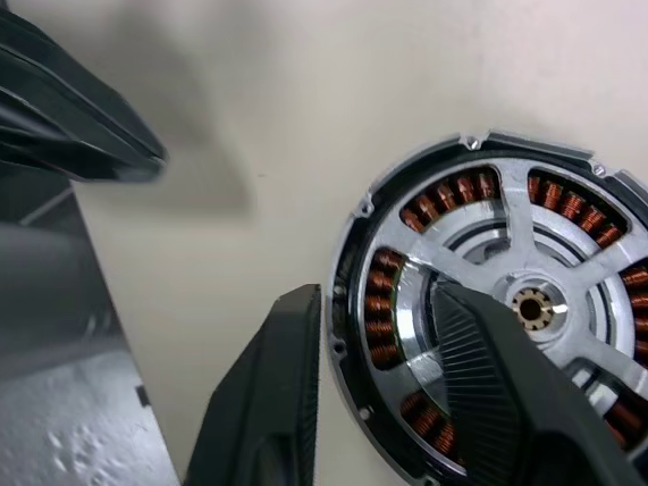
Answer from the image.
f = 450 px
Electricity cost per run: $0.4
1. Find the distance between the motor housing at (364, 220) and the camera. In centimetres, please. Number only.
12
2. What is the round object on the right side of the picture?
It looks like an electric motor part with a spoked metal frame and copper windings.
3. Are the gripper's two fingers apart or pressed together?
The two fingers are apart.
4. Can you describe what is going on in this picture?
A black two-fingered gripper is reaching over a pale work surface, with one finger over a round metal motor part that has copper coils inside. Another dark, pointed object reaches in from the upper left. Beyond the edge of the surface, a grey area is visible.
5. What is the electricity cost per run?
The electricity cost per run is $0.4.
